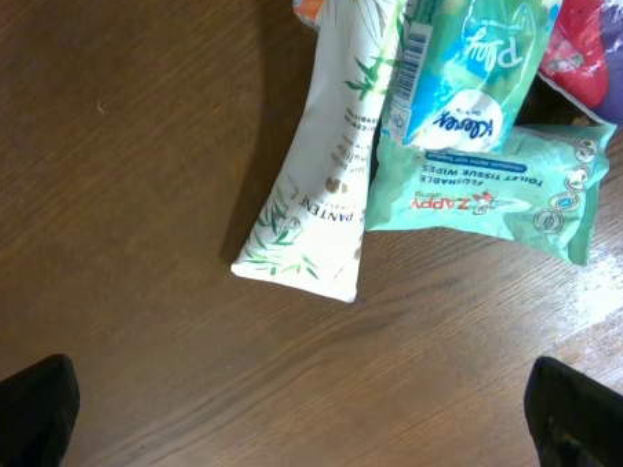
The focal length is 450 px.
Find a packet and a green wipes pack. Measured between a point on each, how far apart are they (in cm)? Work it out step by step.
Packet: pixel (302, 251), depth ≈ 24.4 cm
Green wipes pack: pixel (516, 196), depth ≈ 23.2 cm
Gap in the image plane ≈ 11.5 cm
Depth gap = 24.4 - 23.2 = 1.2 cm
Total distance = √(gap in the image plane² + depth gap²) = √(11.5² + 1.2²) = 11.6 cm
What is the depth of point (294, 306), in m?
0.285
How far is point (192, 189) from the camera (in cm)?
27.2
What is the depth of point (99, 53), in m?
0.257
